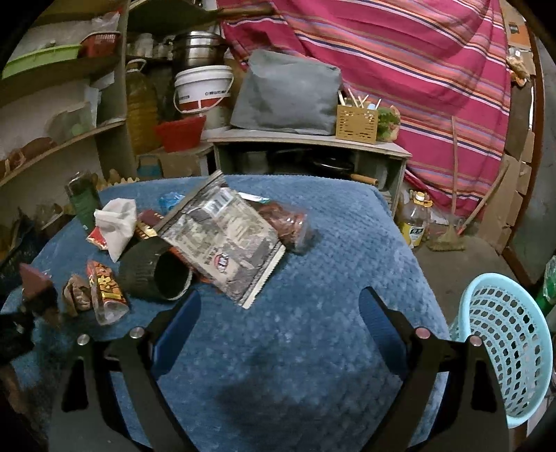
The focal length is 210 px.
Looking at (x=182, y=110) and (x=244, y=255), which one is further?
(x=182, y=110)

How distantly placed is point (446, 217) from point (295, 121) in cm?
115.4

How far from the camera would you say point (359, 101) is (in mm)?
664

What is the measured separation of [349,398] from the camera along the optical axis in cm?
11.8

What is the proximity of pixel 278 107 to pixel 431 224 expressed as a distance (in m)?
1.171

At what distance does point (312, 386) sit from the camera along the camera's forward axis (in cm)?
13.1

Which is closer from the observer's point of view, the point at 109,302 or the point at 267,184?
the point at 109,302

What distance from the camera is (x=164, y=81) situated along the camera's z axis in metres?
0.816

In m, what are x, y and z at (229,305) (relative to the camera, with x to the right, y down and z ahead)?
(-0.050, 0.078, 0.202)

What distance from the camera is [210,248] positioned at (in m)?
0.201

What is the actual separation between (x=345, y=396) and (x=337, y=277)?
0.437 feet

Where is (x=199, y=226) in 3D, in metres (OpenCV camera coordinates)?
(-0.077, -0.001, 0.200)

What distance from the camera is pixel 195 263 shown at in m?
0.187

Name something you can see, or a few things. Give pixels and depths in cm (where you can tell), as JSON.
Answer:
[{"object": "red-yellow wrapper", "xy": [107, 292], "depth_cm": 17.6}, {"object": "light-blue basket", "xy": [504, 347]}, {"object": "large grey foil bag", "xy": [226, 240], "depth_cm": 21.5}, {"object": "low cabinet", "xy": [305, 148]}, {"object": "dark cup", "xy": [156, 274], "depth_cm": 18.0}, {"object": "striped curtain", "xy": [417, 69], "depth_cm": 71.1}]

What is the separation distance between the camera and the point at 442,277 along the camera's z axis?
846mm

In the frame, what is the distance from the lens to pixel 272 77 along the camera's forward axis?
0.682m

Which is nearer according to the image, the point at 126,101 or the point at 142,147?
the point at 126,101

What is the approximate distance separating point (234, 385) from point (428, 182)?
1368 mm
